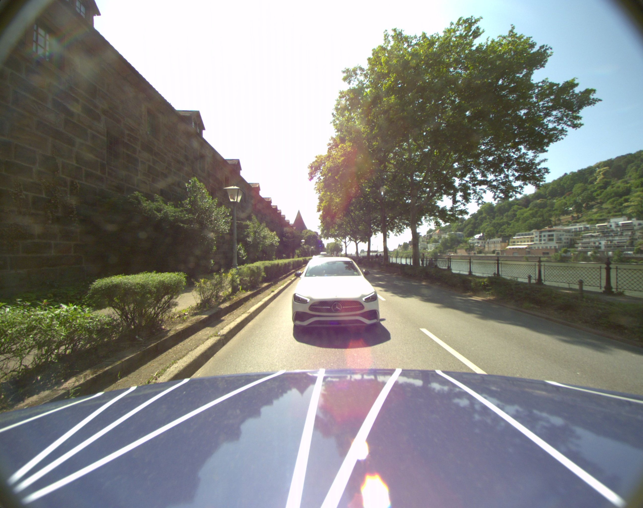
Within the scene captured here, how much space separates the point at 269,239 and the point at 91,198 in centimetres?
1391

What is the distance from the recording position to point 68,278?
6.89 metres

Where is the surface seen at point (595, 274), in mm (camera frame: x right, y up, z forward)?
(10034, -650, 8314)

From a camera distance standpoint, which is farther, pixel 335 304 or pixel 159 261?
pixel 159 261

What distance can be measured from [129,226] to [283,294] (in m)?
6.02

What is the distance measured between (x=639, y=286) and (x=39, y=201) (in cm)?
1809

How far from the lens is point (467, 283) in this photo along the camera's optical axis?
367 inches

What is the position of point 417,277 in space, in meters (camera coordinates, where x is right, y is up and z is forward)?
(6.06, -1.34, 14.49)

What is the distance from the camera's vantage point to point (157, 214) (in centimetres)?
899

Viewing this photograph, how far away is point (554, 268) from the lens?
9.68 meters

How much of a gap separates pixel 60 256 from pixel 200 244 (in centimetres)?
517

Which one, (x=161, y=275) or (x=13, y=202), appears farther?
(x=161, y=275)

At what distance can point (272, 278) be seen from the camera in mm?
10718

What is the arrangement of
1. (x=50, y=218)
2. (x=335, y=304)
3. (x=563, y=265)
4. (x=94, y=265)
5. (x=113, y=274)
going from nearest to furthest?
(x=335, y=304)
(x=50, y=218)
(x=94, y=265)
(x=113, y=274)
(x=563, y=265)

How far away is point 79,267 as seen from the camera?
7.25 metres

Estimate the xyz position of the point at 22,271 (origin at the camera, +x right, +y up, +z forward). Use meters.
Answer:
(-7.77, -0.40, 5.84)

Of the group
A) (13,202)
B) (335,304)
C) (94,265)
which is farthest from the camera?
(94,265)

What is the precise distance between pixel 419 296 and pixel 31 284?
39.5 ft

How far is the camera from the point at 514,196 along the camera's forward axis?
1771cm

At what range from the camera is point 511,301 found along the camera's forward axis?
23.4ft

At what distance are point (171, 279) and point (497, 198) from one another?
2351 cm

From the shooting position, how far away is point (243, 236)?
19.1m

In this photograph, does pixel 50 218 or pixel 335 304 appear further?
pixel 50 218
